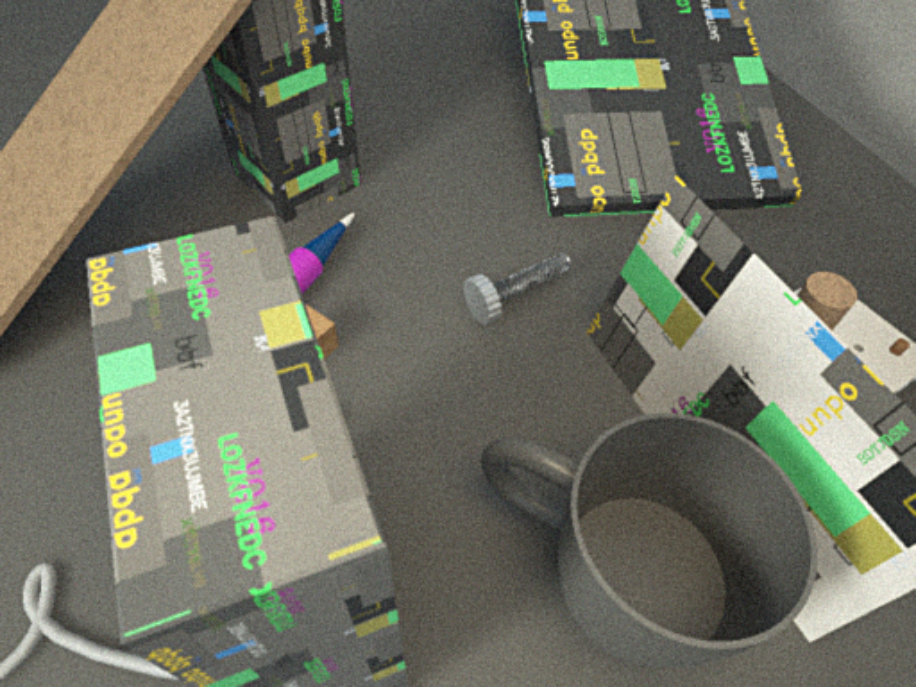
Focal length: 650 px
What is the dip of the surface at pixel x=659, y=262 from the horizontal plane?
Around 77 degrees
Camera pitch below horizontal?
Around 53 degrees
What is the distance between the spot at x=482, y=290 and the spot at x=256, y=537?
Around 0.21 m
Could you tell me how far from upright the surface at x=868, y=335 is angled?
Around 90 degrees
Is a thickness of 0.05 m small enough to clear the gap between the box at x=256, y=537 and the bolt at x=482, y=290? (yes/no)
Yes
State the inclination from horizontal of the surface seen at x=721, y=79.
Around 17 degrees
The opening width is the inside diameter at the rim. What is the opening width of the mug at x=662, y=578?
Around 0.07 m
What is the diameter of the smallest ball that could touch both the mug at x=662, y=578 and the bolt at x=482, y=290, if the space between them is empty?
Around 0.08 m
